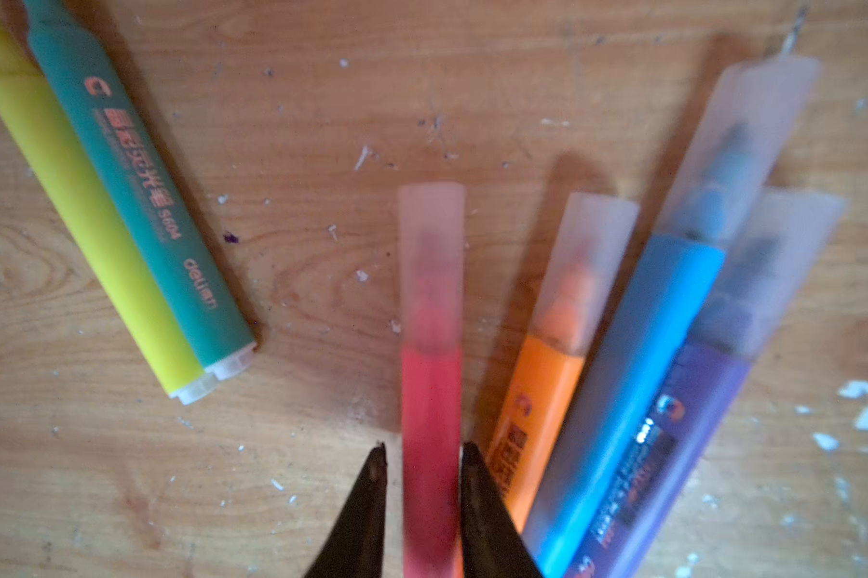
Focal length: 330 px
> Relative to the gripper, is the yellow pen at (x=75, y=181) on the left? Yes or no?
Yes
> Does the slim blue pen at (x=760, y=93) lie closer than 0.09 m to the tips of the claw? Yes or no?
No
> Where's the slim orange pen at (x=599, y=217) relative to the claw, left or right?
Right, judging by the image.
> on the wrist cam picture how far up or down is the slim orange pen at (x=599, y=217) from where the fingers aim
Give it in metres.
Around 0.065 m up, I think.
> For the hand to aim right at the yellow pen at (x=75, y=181), up or down according to its camera?
Up, as the camera sees it.
> How far forward must the end effector still travel before its fingertips come level with the slim orange pen at (x=599, y=217) in metres?
Something like 0.011 m.
